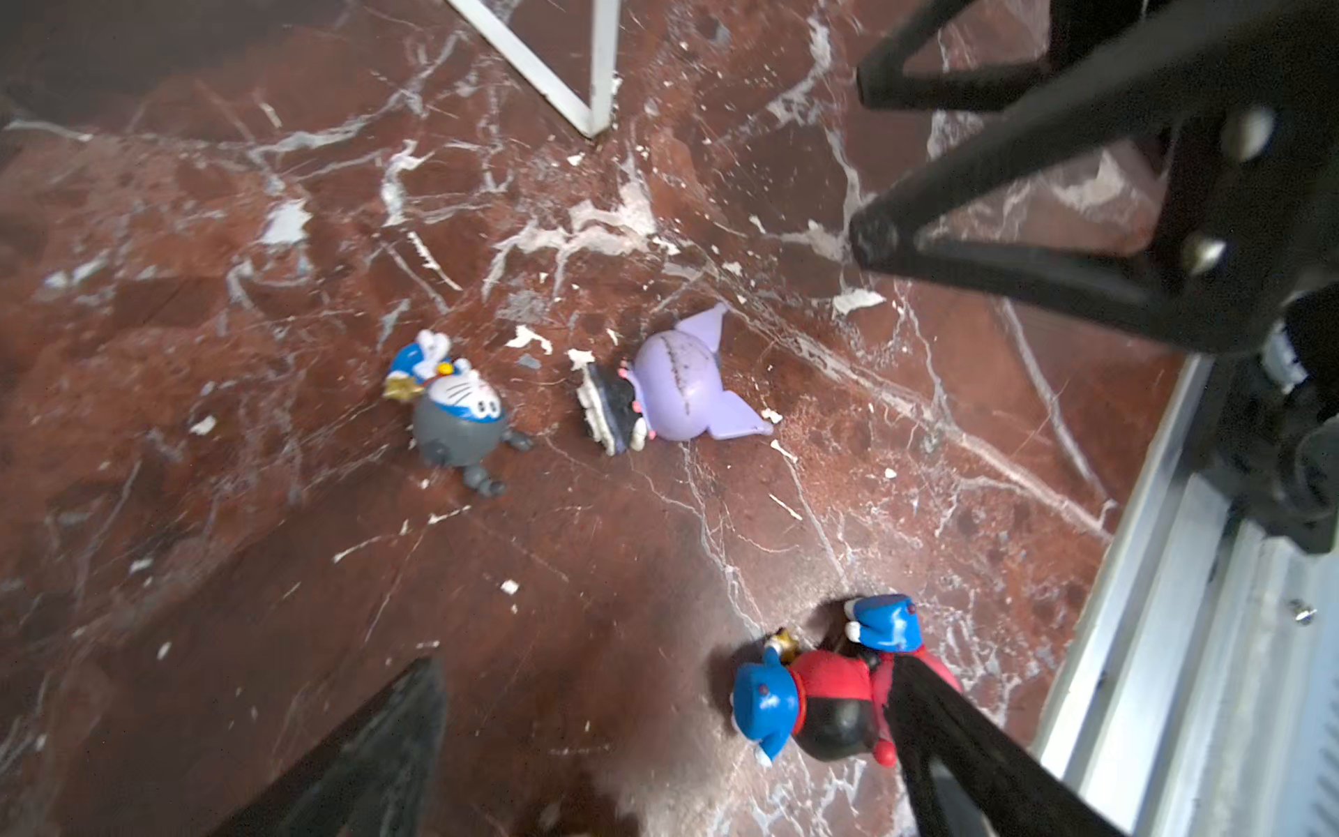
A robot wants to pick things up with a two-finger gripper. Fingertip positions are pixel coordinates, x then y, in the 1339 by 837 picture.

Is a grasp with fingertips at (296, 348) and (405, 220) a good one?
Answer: No

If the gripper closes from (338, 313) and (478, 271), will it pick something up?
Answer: No

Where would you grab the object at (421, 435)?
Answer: [[388, 453], [531, 393]]

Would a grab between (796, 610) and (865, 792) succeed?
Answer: Yes

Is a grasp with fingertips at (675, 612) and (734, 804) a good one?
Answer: No

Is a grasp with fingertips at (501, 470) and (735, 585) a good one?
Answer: No

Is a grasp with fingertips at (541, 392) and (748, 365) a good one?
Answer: Yes

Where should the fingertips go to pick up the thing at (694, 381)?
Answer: [[568, 350], [778, 457]]

